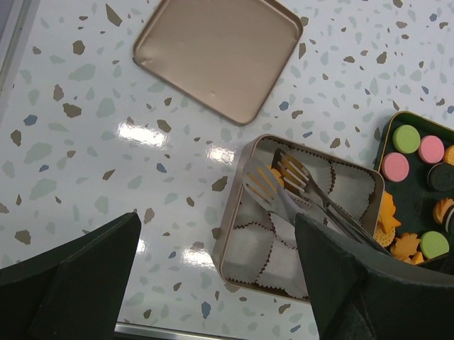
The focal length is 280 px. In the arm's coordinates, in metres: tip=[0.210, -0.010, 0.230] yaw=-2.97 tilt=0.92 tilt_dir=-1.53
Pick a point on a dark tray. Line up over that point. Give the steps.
Dark tray: pixel (415, 200)
Going straight down, the gripper lands at: (194, 202)
Error right in the picture ≈ 0.340 m
Error up in the picture ≈ 0.003 m
Picture right, in the arm's axes = (cos(yaw), sin(yaw)) = (cos(-2.97), sin(-2.97)) = (-0.985, -0.171)
Picture up, in the arm's axes = (-sin(yaw), cos(yaw)) = (0.171, -0.985)
Move = error right × picture right + error up × picture up = 0.340 × (-0.985, -0.171) + 0.003 × (0.171, -0.985) = (-0.334, -0.061) m
New position = tip + move = (0.210, -0.010) + (-0.334, -0.061) = (-0.124, -0.071) m
Distance to move = √((-0.334)² + (-0.061)²) = 0.340 m
Already lined up (within 0.02 m)? 0.340 ≥ 0.02, so no
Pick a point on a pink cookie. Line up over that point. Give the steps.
Pink cookie: pixel (430, 150)
Going straight down, the gripper lands at: (194, 202)
Error right in the picture ≈ 0.364 m
Error up in the picture ≈ 0.081 m
Picture right, in the arm's axes = (cos(yaw), sin(yaw)) = (cos(-2.97), sin(-2.97)) = (-0.985, -0.171)
Picture up, in the arm's axes = (-sin(yaw), cos(yaw)) = (0.171, -0.985)
Move = error right × picture right + error up × picture up = 0.364 × (-0.985, -0.171) + 0.081 × (0.171, -0.985) = (-0.345, -0.142) m
New position = tip + move = (0.210, -0.010) + (-0.345, -0.142) = (-0.135, -0.152) m
Distance to move = √((-0.345)² + (-0.142)²) = 0.373 m
Already lined up (within 0.02 m)? 0.373 ≥ 0.02, so no
